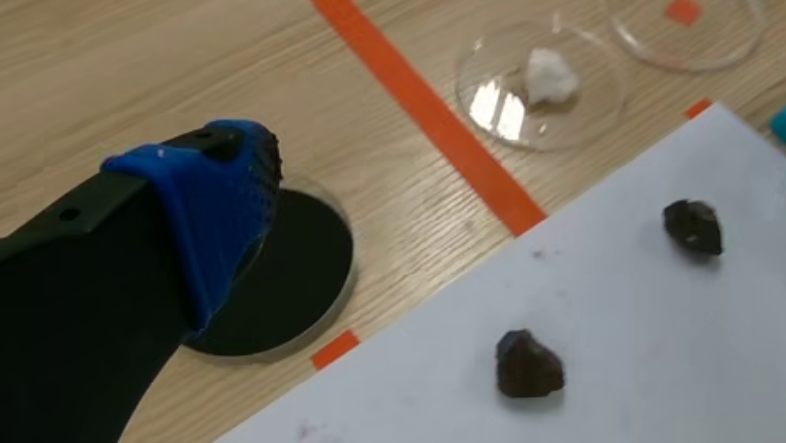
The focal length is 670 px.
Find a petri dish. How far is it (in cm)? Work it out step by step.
Pixel: (682, 14)
Edges: (610, 16), (763, 16)
Size in pixels = 763 - 610 = 153 px
Physical size: about 9.1 cm
Distance = focal length * physical size / size in pixels = 670 * 9.1 / 153 = 39.8 cm
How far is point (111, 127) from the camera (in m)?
0.338
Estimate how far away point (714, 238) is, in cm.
28.6
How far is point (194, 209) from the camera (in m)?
0.089
